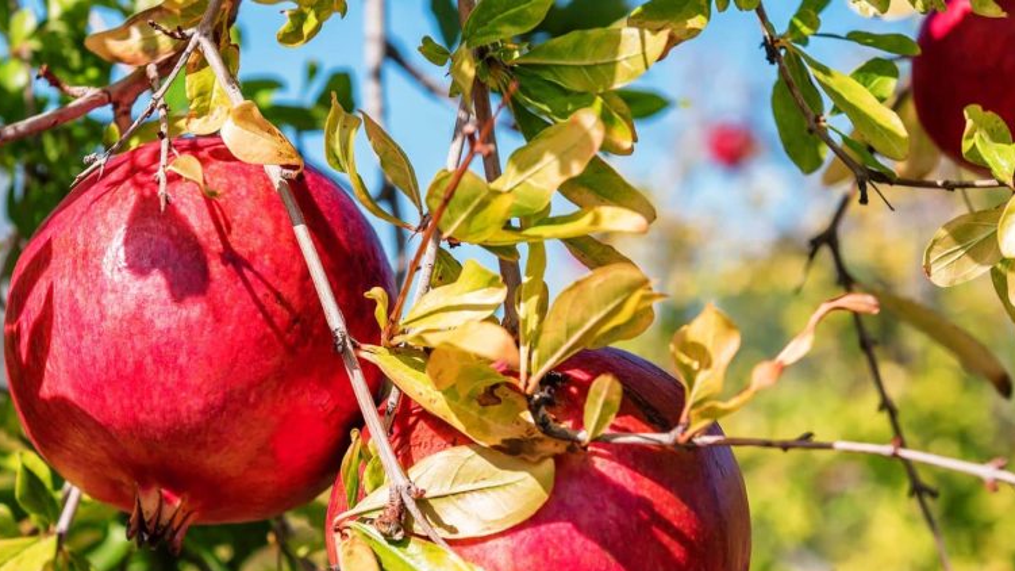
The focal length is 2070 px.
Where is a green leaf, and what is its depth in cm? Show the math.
Position in the image: (472, 490)
Endpoints: (339, 514), (550, 485)
Size in the image = sqrt((550 - 339)^2 + (514 - 485)^2) = 213 px
Actual size ≈ 5.1 cm
Depth = focal length * actual size / size in the image = 2070 * 5.1 / 213 = 49.6 cm
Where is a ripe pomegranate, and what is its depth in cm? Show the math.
Position in the image: (191, 341)
Endpoints: (143, 539), (230, 153)
Size in the image = sqrt((230 - 143)^2 + (539 - 153)^2) = 396 px
Actual size ≈ 10.1 cm
Depth = focal length * actual size / size in the image = 2070 * 10.1 / 396 = 52.8 cm
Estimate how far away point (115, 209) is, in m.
0.53
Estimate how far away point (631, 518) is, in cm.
50.7
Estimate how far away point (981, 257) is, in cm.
52.7
